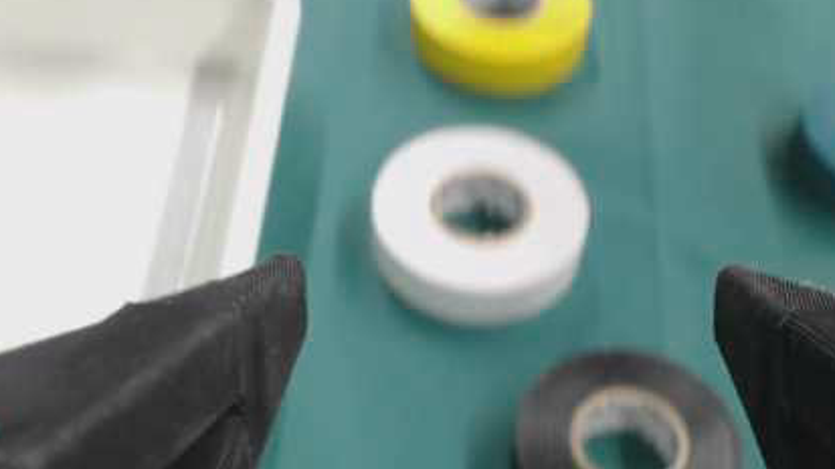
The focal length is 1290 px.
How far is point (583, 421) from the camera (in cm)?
39.4
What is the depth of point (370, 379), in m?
0.415
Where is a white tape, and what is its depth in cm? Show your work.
Location: (478, 209)
Edges: (373, 225), (587, 225)
Span in the image = 587 - 373 = 214 px
True span ≈ 7.4 cm
Depth = focal length * true span / span in the image = 1290 * 7.4 / 214 = 44.6 cm
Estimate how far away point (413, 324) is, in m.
0.432
